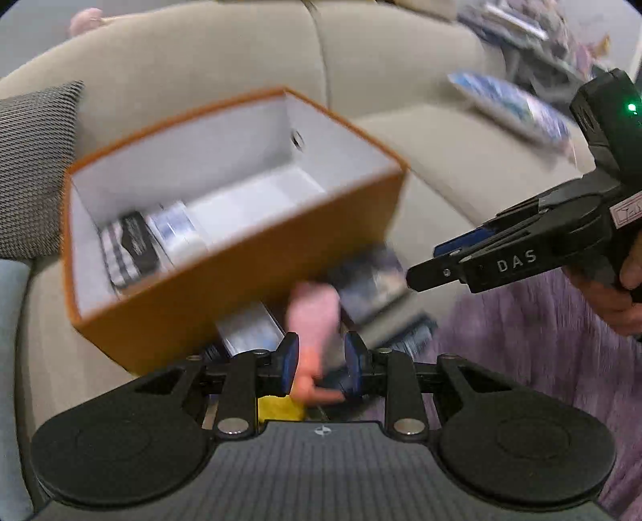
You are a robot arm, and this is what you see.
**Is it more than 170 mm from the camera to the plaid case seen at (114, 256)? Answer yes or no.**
yes

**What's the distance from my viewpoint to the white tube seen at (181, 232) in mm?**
It's 279 mm away.

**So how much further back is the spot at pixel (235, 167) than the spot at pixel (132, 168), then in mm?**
Something like 77 mm.

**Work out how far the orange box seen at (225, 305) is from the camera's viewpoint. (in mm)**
218 mm, roughly.

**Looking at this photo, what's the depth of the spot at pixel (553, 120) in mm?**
Its depth is about 471 mm.

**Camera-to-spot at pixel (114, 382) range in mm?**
The camera is 216 mm from the spot at pixel (114, 382).

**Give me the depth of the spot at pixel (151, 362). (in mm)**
The camera is 213 mm from the spot at pixel (151, 362).

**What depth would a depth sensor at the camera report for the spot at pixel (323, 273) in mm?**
Maybe 270 mm.

